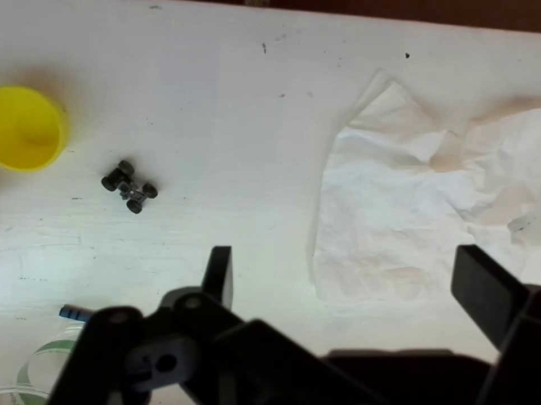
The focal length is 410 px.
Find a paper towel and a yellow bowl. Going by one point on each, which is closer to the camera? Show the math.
Paper towel: pixel (429, 190), depth ≈ 36.4 cm
Yellow bowl: pixel (20, 120), depth ≈ 30.2 cm
Depths: 30.2 < 36.4
Closer: yellow bowl
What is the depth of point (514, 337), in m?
0.093
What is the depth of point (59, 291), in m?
0.362
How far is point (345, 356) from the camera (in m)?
0.096
